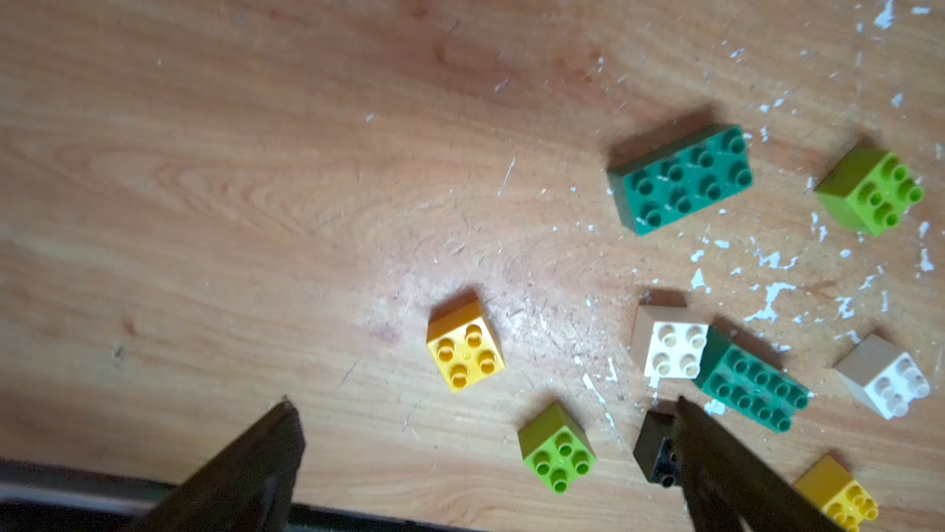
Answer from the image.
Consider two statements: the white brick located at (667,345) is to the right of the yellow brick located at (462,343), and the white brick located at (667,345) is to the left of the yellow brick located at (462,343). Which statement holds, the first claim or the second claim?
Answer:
The first claim.
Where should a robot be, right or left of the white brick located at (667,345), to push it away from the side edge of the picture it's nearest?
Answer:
Right.
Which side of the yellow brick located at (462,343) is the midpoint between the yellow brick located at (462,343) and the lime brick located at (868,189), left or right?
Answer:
Right.
